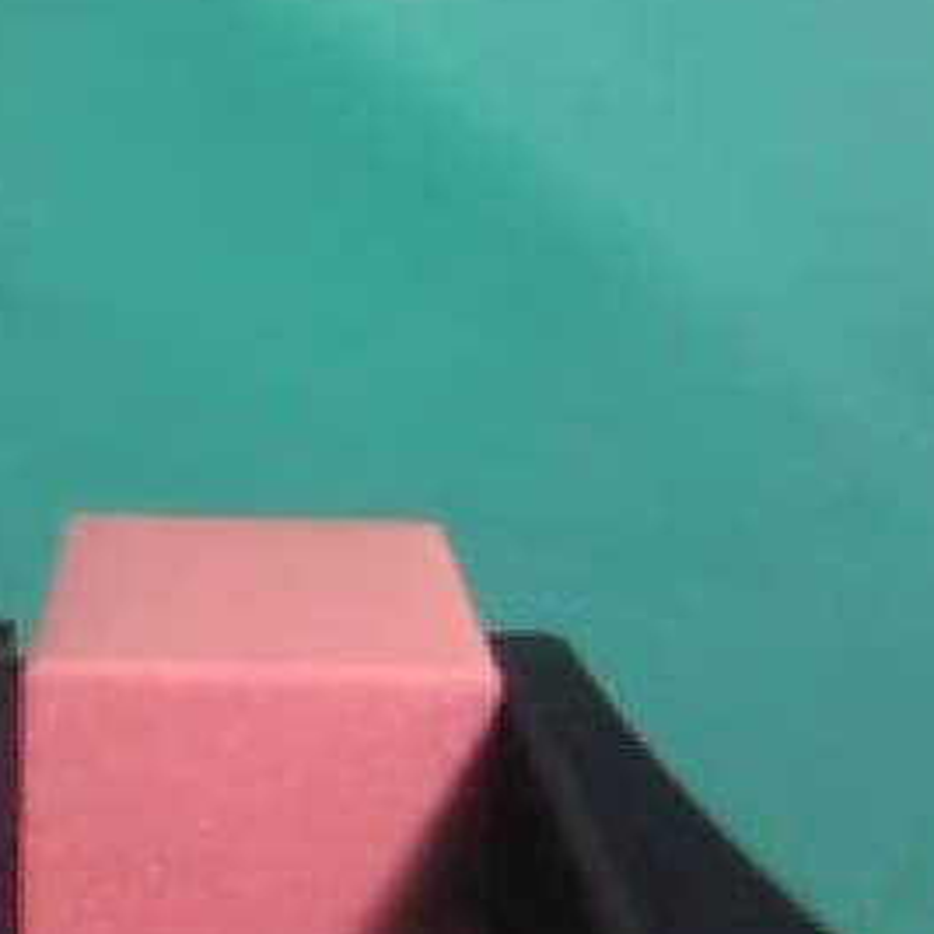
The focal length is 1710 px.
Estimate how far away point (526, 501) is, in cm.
25.4
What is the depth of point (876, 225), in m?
0.245
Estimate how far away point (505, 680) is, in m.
0.107
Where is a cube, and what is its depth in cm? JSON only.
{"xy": [260, 697], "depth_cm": 10.6}
